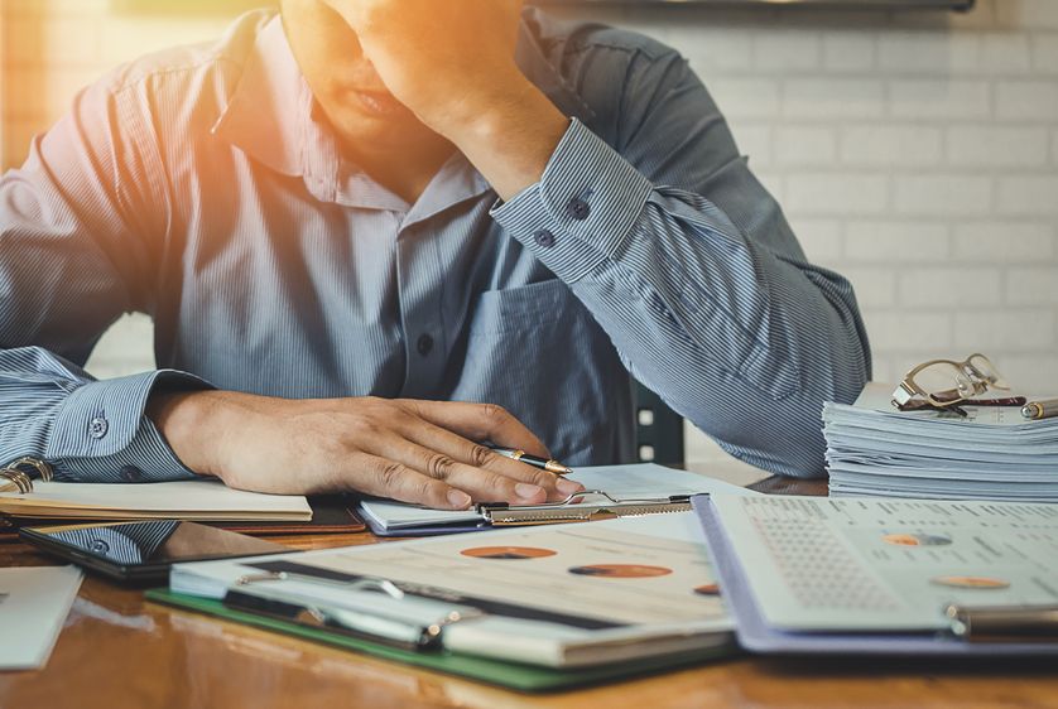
In this photo, of the shirt cuff at (109, 414) and the green clipboard, the one closer to the camera is the green clipboard.
In this photo, of the white document at (538, 580) and point (197, 226), the one closer to the camera is the white document at (538, 580).
In this photo, of the clipboard clip at (581, 507) and point (213, 76), the one closer to the camera is the clipboard clip at (581, 507).
The distance from the camera to point (520, 107) is 93.0 centimetres.
Point (94, 456) has a depth from the camera of 87.6 centimetres.
Taking depth into account, the green clipboard at (455, 660) and the clipboard clip at (581, 507) are 22.5 centimetres apart.
The Euclidean distance from point (213, 76) to the white document at (538, 580) measures 61.9 centimetres.
